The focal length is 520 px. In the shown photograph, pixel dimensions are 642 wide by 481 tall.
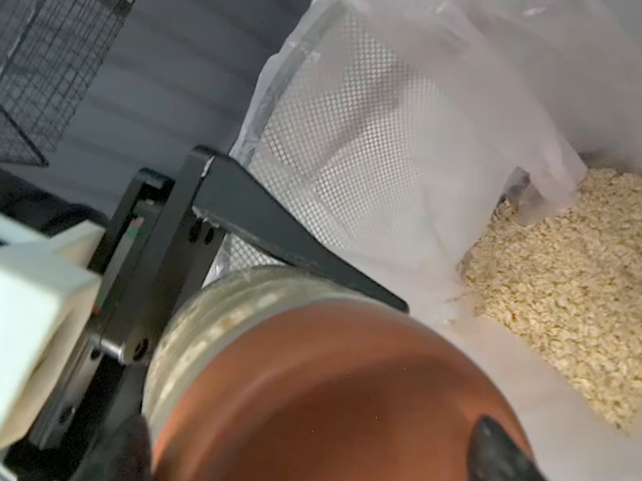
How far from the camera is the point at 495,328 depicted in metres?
0.40

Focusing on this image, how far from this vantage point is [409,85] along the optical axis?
0.991 ft

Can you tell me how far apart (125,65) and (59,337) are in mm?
566

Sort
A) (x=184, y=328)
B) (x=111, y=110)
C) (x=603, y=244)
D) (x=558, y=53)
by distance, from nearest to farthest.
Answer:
1. (x=184, y=328)
2. (x=558, y=53)
3. (x=603, y=244)
4. (x=111, y=110)

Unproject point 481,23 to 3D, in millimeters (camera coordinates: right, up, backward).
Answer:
(74, 94, -229)

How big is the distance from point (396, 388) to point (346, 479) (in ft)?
0.05

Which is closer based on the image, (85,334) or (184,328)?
(184,328)

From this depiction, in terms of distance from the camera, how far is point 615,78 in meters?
0.25

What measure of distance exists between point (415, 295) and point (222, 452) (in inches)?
11.80

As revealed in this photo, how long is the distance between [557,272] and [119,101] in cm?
51.5

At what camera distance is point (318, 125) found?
293mm

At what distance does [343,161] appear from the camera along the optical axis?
315mm

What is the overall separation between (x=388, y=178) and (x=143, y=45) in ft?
1.35

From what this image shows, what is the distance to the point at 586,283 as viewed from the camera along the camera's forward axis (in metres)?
0.39

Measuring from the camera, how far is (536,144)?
31.8 centimetres

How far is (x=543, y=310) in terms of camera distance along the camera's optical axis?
1.316ft

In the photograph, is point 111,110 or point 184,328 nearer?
point 184,328

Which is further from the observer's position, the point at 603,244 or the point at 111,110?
the point at 111,110

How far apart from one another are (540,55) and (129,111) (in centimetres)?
53.4

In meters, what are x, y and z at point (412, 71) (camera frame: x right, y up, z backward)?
(0.052, 0.092, -0.291)

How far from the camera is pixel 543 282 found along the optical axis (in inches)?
15.98

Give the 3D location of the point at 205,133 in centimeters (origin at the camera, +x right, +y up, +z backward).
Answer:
(-16.5, 14.5, -72.5)

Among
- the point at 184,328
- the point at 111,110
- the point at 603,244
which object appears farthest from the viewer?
the point at 111,110
